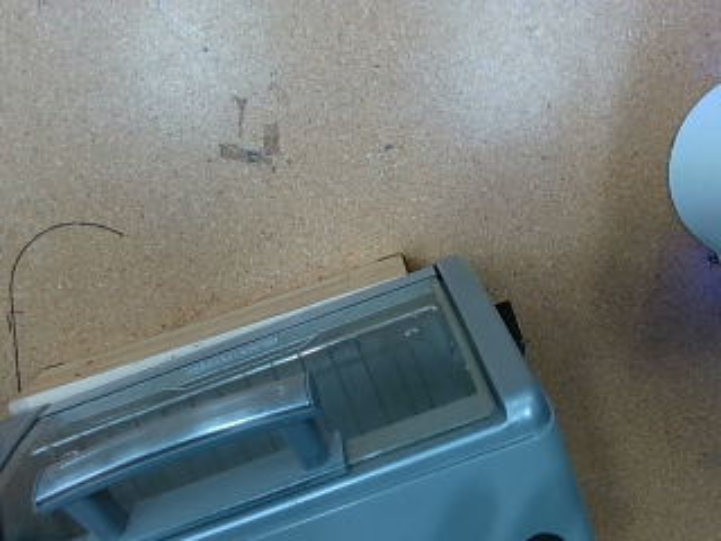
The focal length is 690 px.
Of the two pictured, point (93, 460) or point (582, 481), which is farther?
point (582, 481)

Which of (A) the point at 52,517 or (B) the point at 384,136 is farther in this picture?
(B) the point at 384,136

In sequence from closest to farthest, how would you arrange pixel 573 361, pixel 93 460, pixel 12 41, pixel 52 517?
1. pixel 93 460
2. pixel 52 517
3. pixel 12 41
4. pixel 573 361

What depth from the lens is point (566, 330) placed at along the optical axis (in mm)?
558

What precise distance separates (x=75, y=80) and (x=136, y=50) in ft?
0.163

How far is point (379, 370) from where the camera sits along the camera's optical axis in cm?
44.3

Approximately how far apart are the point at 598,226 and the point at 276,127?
0.850 ft

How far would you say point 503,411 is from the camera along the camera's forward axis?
12.54 inches

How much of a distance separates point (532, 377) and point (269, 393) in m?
0.123

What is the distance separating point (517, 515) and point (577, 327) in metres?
0.261

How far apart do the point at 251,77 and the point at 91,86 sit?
11.6cm

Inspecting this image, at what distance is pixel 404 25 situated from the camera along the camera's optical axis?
50.0cm

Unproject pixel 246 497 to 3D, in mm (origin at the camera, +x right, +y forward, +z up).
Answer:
(-58, 321, -106)

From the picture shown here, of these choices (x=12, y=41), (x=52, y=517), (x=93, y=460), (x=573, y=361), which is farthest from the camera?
(x=573, y=361)

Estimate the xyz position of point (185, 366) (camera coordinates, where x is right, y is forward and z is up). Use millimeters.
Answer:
(-128, 475, -67)

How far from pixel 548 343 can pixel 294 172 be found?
24.6 cm

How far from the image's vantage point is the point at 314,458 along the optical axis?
318 mm

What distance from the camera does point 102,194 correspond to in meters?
0.523

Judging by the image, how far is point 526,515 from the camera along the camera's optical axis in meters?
0.325

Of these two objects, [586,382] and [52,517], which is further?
[586,382]

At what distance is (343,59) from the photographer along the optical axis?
1.656ft

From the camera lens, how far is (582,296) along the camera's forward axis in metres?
0.551

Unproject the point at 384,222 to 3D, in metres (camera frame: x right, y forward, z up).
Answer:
(0.009, 0.534, 0.037)
